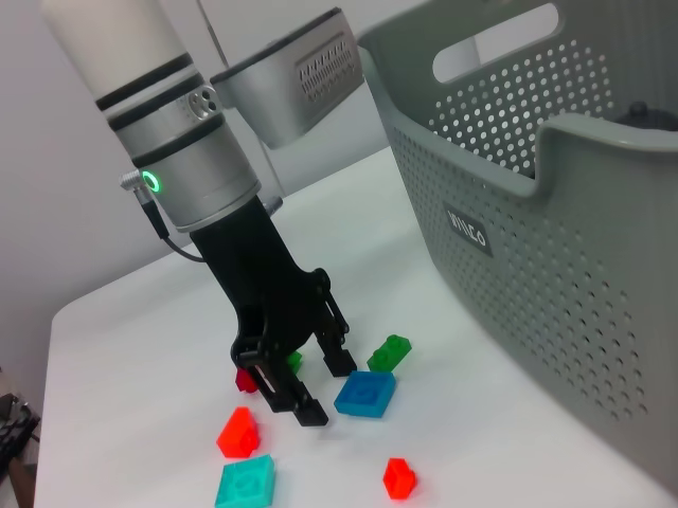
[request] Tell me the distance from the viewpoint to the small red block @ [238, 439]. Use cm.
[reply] 42.4 cm
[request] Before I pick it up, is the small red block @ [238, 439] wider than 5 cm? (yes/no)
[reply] No
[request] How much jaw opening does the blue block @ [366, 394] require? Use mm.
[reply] 34 mm
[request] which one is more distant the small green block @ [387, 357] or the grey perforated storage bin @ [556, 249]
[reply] The small green block
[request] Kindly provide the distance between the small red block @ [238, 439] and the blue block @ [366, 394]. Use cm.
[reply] 8.9 cm
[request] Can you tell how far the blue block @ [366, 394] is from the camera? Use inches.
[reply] 16.5 in
